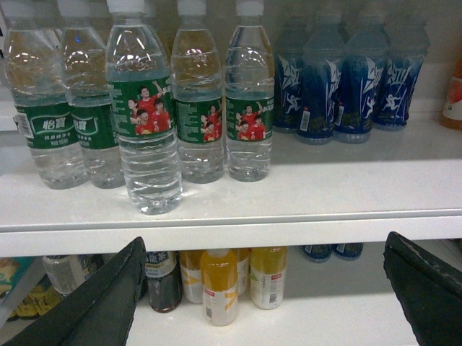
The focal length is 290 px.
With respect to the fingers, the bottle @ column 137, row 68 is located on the left.
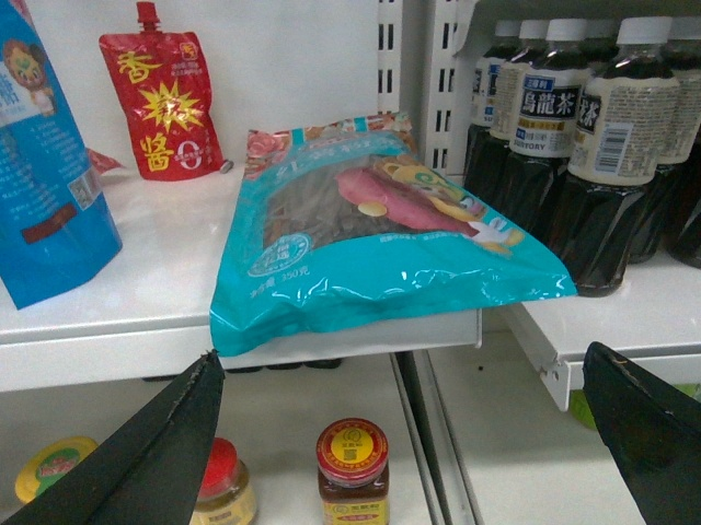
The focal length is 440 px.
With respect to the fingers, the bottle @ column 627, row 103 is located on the right.
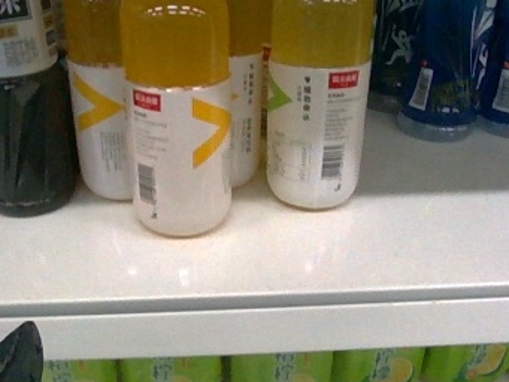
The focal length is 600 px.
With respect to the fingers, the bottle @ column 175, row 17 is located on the left.
